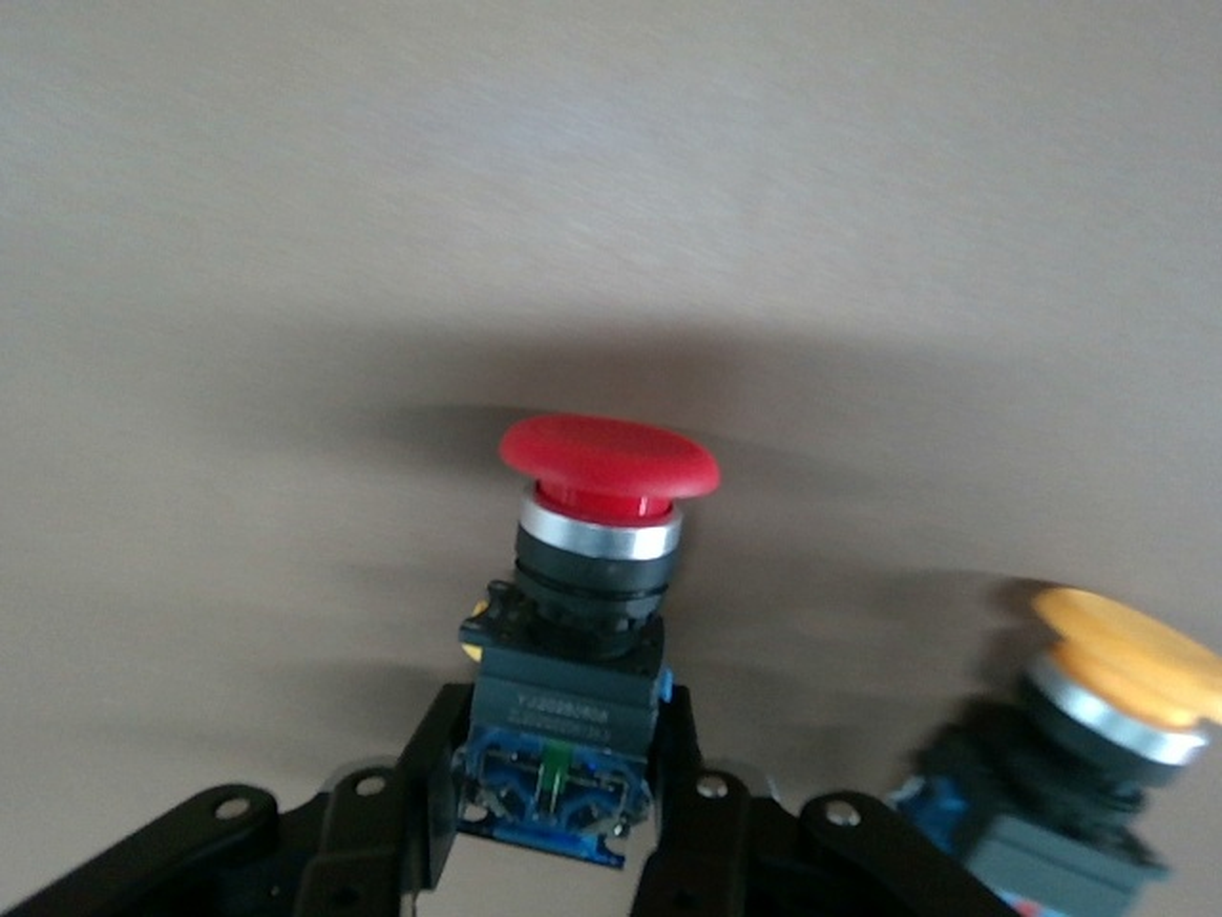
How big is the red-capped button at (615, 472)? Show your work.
Physical size ≈ 3.9 cm
Opposite edges: (501, 451), (713, 490)
Apparent size = √((713 − 501)² + (490 − 451)²) = 216 px
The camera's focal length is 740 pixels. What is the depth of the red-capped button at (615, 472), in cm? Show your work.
Depth = focal length × physical size ÷ apparent size = 740 × 3.9 ÷ 216 = 13.4 cm
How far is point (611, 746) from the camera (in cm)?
13.2
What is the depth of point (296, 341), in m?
0.155
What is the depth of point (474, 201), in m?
0.147
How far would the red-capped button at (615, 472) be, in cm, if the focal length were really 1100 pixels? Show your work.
Depth = focal length × physical size ÷ apparent size = 1100 × 3.9 ÷ 216 = 19.9 cm
